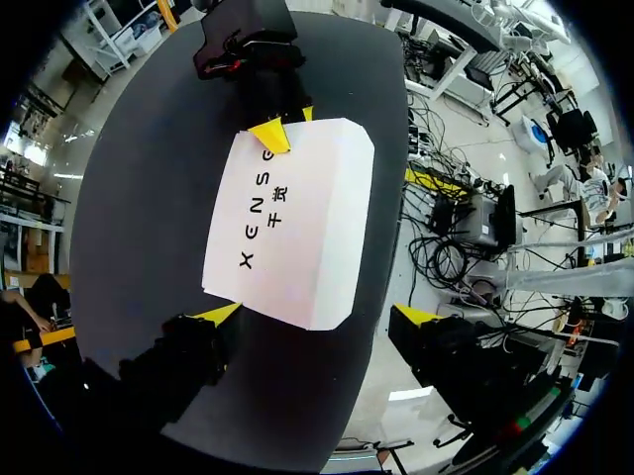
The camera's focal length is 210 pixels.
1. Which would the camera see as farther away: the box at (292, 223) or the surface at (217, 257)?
surface at (217, 257)
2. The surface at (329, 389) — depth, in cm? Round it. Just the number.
24
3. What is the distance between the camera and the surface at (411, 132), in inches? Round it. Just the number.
42
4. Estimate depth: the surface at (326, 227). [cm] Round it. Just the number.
16
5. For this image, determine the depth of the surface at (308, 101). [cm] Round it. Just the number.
19
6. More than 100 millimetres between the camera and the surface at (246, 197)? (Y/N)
Y
